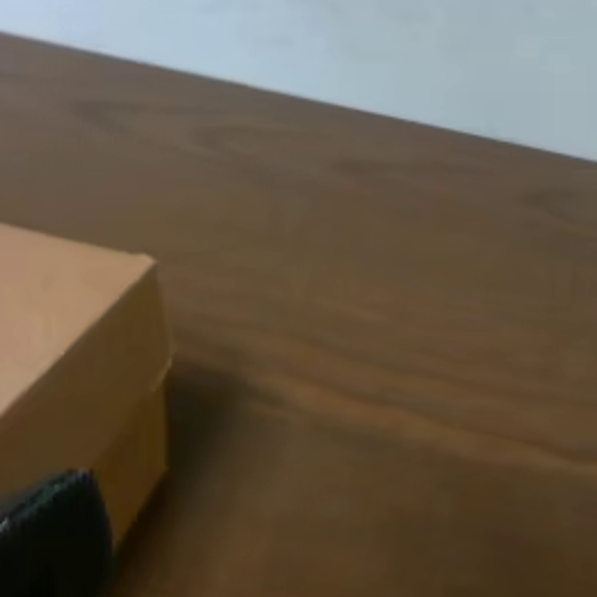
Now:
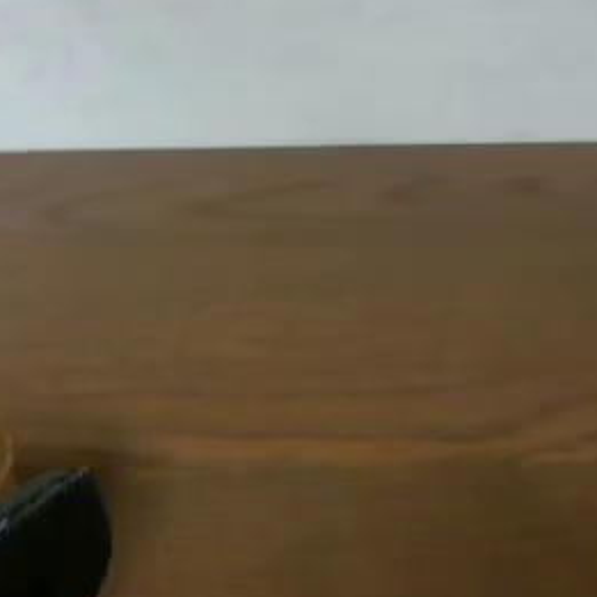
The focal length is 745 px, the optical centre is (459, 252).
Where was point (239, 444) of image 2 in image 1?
[352, 403]
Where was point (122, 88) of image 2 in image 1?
[295, 36]
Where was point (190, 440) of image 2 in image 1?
[308, 386]
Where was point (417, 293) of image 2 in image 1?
[540, 301]
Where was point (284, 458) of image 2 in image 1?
[393, 427]
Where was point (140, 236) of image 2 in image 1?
[286, 180]
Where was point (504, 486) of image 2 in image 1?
out of view
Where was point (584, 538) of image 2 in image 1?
out of view
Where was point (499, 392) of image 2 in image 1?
out of view
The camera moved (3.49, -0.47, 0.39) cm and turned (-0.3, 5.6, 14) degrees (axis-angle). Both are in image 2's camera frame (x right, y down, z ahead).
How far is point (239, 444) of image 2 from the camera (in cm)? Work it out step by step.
Match in image 1: (352, 403)
Lens distortion: small
Corrected for the turn = (352, 403) rotated by (0.3, -5.6, -14) degrees = (318, 432)
Shift in x = 318 - 239 = 79 px
Pixels from centre = 318 - 459 = -141 px
Depth = (focal length * move right - pixels from centre * move ahead) / shift = (745 * 3.49 - (-141) * 0.39) / 79 = (2600.05 - (-54.99)) / 79 = 2655.04 / 79 = 33.6 cm
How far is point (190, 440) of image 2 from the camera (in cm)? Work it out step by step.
Match in image 1: (308, 386)
Lens distortion: small
Corrected for the turn = (308, 386) rotated by (0.3, -5.6, -14) degrees = (269, 427)
Shift in x = 269 - 190 = 79 px
Pixels from centre = 269 - 459 = -190 px
Depth = (focal length * move right - pixels from centre * move ahead) / shift = (745 * 3.49 - (-190) * 0.39) / 79 = (2600.05 - (-74.1)) / 79 = 2674.15 / 79 = 33.9 cm
